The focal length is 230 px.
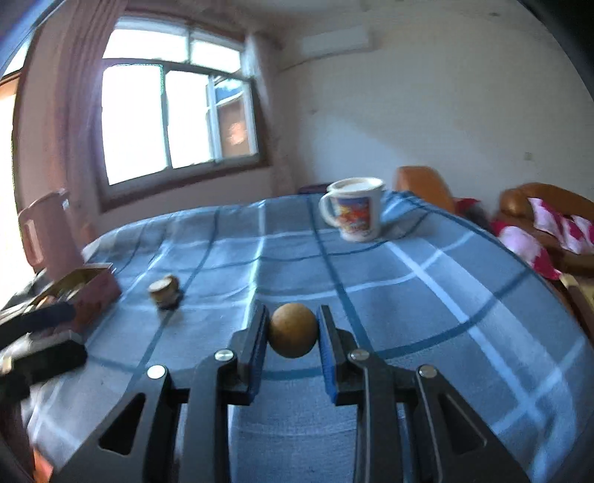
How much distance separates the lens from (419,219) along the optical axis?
1.085 ft

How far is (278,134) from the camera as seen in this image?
2.346 meters

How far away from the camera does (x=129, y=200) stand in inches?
44.43

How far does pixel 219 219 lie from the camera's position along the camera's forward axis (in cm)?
48.6

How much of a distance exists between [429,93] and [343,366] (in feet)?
8.710

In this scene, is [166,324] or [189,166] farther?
[189,166]

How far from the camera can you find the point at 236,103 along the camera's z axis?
6.498 feet

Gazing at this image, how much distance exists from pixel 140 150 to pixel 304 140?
185.8 centimetres

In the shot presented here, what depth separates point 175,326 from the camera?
22.0 centimetres

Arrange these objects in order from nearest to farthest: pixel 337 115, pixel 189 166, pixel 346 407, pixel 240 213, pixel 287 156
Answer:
pixel 346 407, pixel 240 213, pixel 189 166, pixel 337 115, pixel 287 156

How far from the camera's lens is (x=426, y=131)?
5.830 feet

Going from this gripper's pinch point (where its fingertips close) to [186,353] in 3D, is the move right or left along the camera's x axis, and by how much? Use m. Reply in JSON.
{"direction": "left", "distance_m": 0.099}

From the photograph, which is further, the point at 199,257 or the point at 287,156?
the point at 287,156

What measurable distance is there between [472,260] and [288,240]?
307mm

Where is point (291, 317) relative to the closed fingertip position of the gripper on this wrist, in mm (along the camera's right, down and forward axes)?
(0, -6, -22)

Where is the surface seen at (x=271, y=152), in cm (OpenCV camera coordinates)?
(-21.4, -116.2, 240.0)

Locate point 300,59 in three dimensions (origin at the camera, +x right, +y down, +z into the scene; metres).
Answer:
(0.125, -2.314, 1.962)

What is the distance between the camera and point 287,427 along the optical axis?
116 mm

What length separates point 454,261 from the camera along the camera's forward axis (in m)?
0.212

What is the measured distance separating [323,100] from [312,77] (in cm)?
33.8

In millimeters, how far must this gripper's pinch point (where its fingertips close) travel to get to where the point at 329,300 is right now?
122

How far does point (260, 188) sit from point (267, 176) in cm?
19.7

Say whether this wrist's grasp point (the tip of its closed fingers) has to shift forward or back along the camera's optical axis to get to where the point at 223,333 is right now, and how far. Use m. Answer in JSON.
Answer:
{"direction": "forward", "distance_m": 0.078}

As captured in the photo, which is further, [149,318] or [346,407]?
[149,318]

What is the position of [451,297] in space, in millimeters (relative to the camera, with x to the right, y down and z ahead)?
(171, 45, 192)

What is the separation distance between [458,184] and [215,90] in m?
2.585

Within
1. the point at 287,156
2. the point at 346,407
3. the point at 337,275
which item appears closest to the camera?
the point at 346,407
